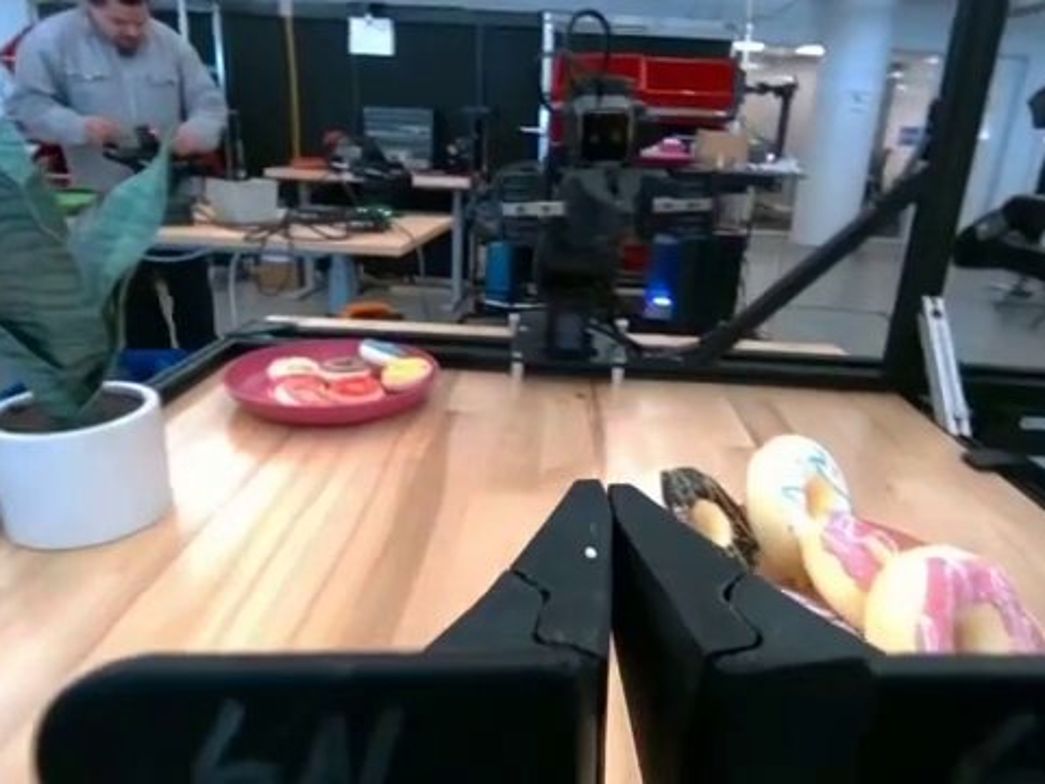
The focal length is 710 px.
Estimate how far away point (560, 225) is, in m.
0.58
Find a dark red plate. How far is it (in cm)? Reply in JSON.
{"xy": [244, 377], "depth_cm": 64.3}
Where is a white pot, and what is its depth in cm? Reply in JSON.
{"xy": [81, 480], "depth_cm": 41.2}
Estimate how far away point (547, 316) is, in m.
0.77
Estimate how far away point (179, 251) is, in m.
2.20
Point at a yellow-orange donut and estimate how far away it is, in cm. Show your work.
Pixel: (945, 608)
Endpoints: (867, 598), (1017, 598)
Apparent size = 1017 - 867 = 150 px
Actual size ≈ 6.3 cm
Depth = focal length × actual size / apparent size = 710 × 6.3 / 150 = 29.8 cm
